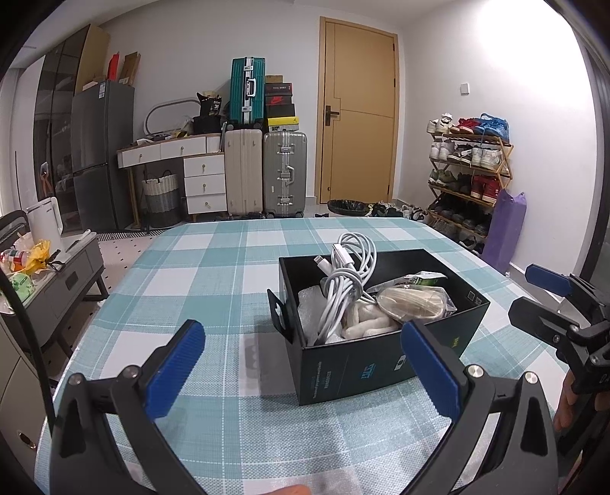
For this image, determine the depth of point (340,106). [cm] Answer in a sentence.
Point (340,106) sits about 200.3 cm away.
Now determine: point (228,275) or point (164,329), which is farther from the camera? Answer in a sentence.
The more distant is point (228,275).
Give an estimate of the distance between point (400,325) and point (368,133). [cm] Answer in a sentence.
They're about 248.8 cm apart.
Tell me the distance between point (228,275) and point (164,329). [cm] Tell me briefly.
13.1 cm or so.
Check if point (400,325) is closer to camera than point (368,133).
yes
